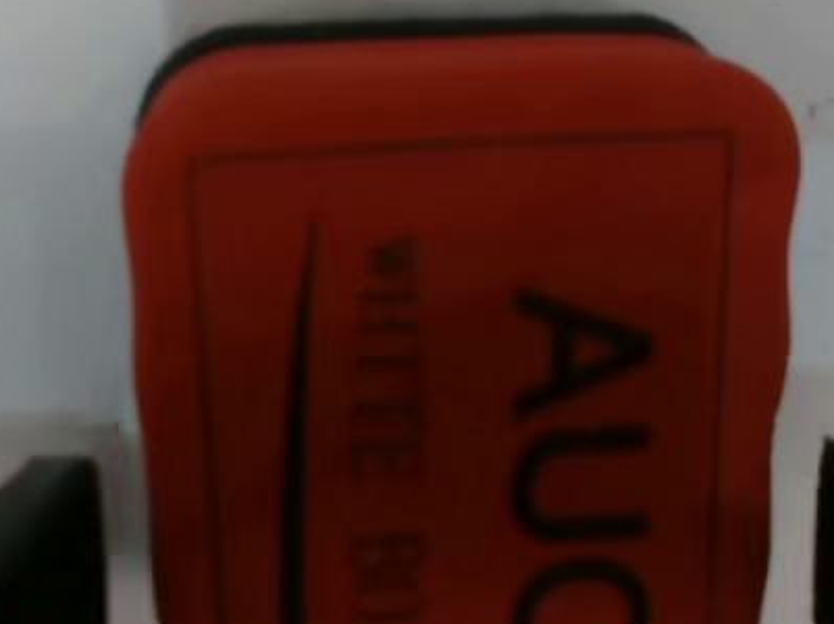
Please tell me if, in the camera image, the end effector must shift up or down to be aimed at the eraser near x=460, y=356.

up

